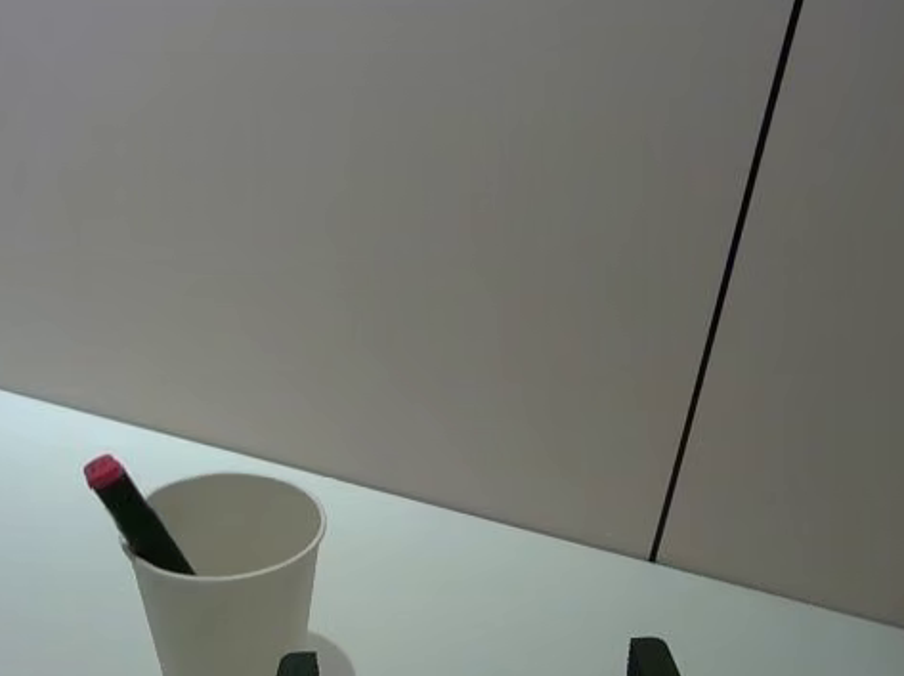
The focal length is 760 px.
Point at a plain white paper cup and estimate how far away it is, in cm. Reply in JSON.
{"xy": [249, 531], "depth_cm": 38.5}
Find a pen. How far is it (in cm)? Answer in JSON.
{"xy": [138, 522], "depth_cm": 30.7}
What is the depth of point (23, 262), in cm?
59.2
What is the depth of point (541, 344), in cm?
49.8
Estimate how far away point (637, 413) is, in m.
0.498
